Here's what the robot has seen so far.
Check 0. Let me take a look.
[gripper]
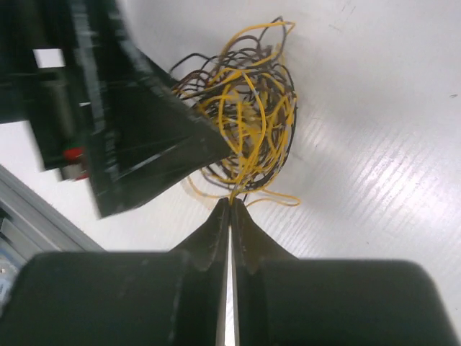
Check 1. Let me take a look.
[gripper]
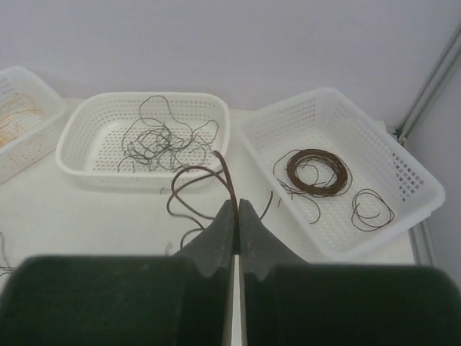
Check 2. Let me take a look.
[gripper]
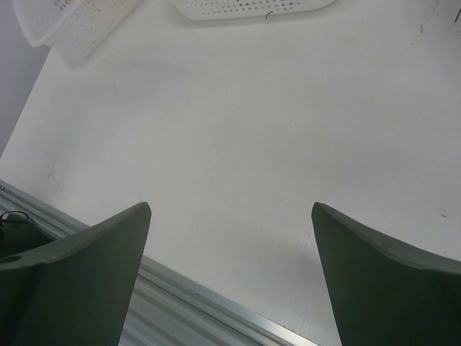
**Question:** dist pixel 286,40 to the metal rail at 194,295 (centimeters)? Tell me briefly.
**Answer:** About 40.5 cm, straight-line.

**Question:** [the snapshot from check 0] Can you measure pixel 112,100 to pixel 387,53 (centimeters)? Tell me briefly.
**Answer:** They're about 17.1 cm apart.

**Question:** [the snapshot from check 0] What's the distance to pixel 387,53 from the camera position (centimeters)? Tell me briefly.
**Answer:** About 18.0 cm from the camera.

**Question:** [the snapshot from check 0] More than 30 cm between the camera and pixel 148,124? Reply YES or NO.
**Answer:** NO.

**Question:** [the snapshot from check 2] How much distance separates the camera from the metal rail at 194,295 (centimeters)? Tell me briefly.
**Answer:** Close to 39.2 cm.

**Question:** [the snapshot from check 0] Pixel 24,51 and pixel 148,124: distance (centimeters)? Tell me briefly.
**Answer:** Approximately 5.3 cm.

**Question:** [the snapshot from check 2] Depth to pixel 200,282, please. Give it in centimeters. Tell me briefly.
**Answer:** The camera is 39.3 cm from pixel 200,282.

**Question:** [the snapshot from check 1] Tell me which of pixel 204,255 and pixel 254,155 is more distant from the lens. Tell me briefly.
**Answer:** Pixel 254,155 is deeper.

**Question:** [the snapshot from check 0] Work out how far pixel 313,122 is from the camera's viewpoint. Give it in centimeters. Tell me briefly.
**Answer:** Approximately 20.1 cm.

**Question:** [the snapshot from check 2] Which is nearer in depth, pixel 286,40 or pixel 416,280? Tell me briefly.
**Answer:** Pretty sure it's pixel 416,280.

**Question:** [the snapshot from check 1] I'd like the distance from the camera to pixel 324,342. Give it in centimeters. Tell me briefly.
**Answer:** I'd estimate 2.9 cm.

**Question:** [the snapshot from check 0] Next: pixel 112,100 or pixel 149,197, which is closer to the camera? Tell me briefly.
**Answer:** Looks like pixel 112,100.

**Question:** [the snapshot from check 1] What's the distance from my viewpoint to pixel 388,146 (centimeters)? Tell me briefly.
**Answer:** 61.0 cm.

